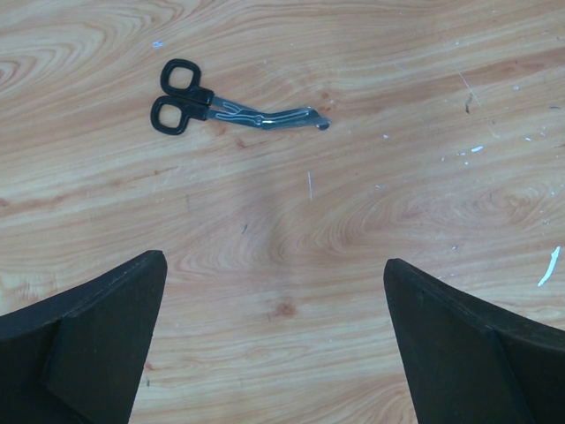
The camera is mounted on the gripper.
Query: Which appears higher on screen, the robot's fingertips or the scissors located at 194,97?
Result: the scissors located at 194,97
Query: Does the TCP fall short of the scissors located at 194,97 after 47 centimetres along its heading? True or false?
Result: false
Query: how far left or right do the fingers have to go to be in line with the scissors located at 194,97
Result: left: 6.9 centimetres
